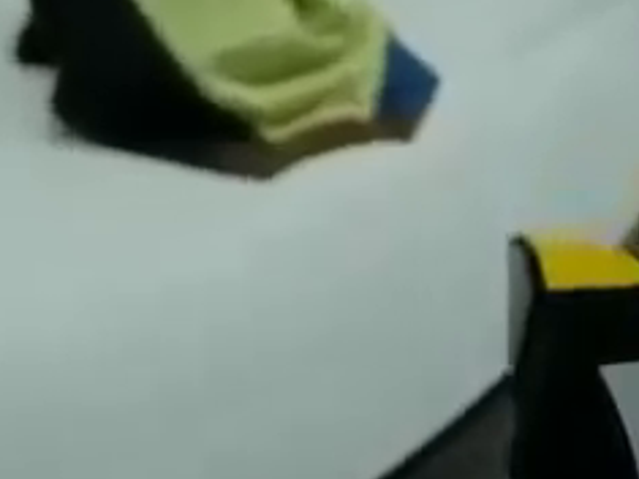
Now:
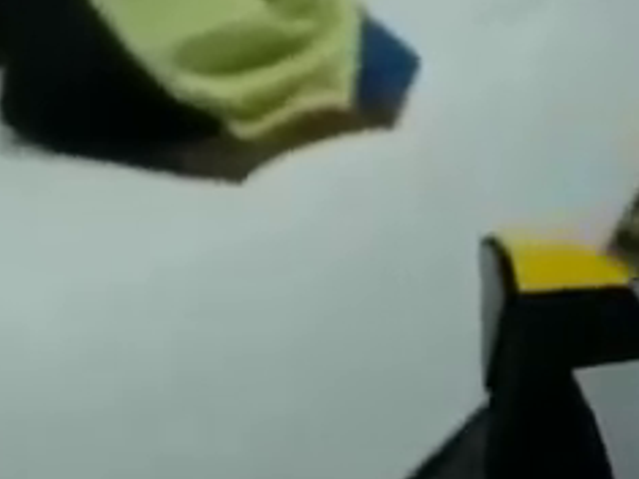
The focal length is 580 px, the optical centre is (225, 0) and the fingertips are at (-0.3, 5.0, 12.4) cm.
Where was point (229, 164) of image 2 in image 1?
[257, 165]
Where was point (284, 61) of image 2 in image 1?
[312, 74]
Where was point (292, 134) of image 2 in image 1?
[315, 141]
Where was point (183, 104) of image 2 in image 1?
[220, 109]
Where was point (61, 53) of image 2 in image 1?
[114, 56]
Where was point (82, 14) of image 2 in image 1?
[134, 23]
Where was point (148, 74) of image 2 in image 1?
[190, 80]
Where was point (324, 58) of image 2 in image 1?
[349, 74]
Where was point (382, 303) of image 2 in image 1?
[392, 299]
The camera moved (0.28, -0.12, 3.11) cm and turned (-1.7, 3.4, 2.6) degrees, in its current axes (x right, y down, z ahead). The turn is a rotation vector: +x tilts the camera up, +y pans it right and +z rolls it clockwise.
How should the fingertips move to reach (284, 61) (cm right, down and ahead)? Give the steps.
In image 1: (312, 74)
Lens distortion: small
Corrected for the turn = (312, 74) rotated by (1.7, -3.4, -2.6) degrees = (280, 53)
Disparity in y = 53 - 61 = -8 px, too small to triangulate
Estimated depth: about 36.0 cm
Right of the camera = (x - centre x) * depth / focal length = (284 - 225) * 36.0 / 580 = 3.7 cm
Down from the camera = (y - centre y) * depth / focal length = (61 - 0) * 36.0 / 580 = 3.8 cm
From the fingertips = (right, down, depth) - fingertips = (3.7, 3.8, 36.0) - (-0.3, 5.0, 12.4) = (4.0, -1.2, 23.6) cm
Between the fingers? no
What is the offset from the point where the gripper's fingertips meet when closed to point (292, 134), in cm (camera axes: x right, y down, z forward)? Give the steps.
In image 1: (315, 141)
Lens distortion: too large to triangulate
Estimated depth: about 33.7 cm
Right of the camera: about 4.0 cm
Down from the camera: about 8.0 cm
From the fingertips = (right, down, depth) - fingertips = (4.0, 8.0, 33.7) - (-0.3, 5.0, 12.4) = (4.3, 3.0, 21.3) cm
Between the fingers? no
